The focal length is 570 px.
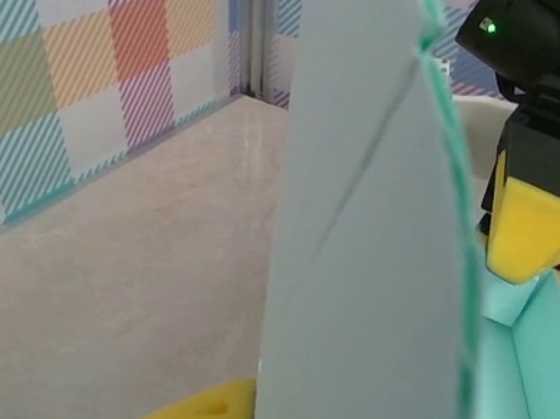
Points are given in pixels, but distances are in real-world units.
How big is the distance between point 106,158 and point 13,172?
126 millimetres

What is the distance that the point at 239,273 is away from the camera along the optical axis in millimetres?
517

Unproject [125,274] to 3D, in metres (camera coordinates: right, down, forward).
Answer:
(-0.140, 0.059, 0.508)

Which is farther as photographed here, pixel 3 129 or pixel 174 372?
pixel 3 129

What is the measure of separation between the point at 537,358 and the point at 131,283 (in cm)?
36.1

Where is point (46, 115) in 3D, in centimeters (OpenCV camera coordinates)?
(-24.3, -9.8, 57.9)

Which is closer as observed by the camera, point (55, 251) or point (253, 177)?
point (55, 251)

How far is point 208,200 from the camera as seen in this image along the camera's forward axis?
23.84 inches

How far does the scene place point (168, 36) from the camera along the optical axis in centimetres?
69.5

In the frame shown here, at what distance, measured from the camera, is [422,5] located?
0.166ft

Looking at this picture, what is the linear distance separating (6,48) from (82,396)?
12.88 inches

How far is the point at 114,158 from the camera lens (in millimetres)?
684

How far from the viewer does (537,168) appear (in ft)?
0.740

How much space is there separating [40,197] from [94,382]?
0.890ft

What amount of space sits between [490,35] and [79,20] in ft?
1.386

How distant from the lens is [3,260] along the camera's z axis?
1.683ft

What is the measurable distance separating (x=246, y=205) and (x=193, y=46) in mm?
265

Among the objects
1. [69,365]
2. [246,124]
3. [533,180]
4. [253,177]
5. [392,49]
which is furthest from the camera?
[246,124]

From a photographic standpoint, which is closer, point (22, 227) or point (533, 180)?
point (533, 180)

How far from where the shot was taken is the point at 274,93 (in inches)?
34.38

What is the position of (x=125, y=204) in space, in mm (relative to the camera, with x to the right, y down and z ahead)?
(-163, -5, 593)

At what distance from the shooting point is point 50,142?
1.959ft

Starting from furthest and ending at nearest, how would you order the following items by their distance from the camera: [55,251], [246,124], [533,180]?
1. [246,124]
2. [55,251]
3. [533,180]
